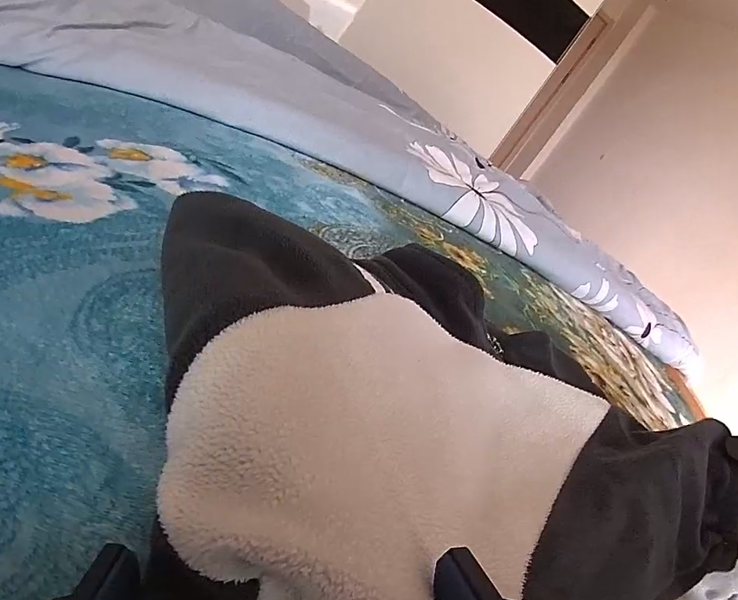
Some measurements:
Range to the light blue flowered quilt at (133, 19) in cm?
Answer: 48.3cm
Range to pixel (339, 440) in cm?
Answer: 11.4cm
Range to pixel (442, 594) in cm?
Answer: 9.4cm
